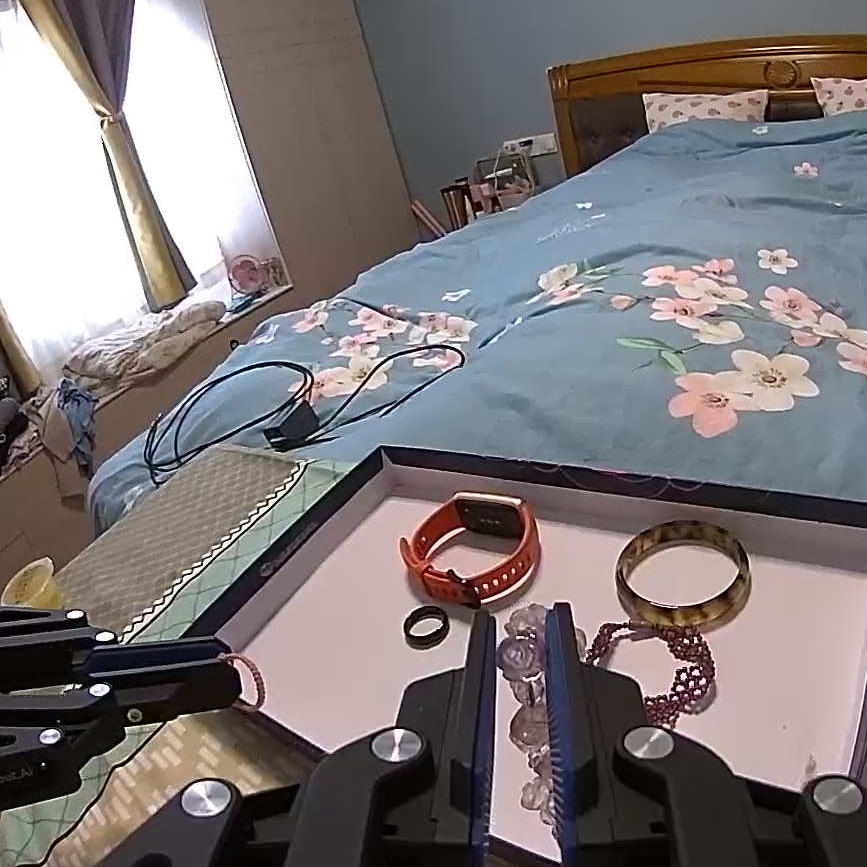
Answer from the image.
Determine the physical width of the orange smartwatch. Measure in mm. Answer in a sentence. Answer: For the orange smartwatch, the width is 68 mm.
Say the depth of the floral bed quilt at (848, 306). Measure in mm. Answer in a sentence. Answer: The floral bed quilt appears at a camera distance of 681 mm.
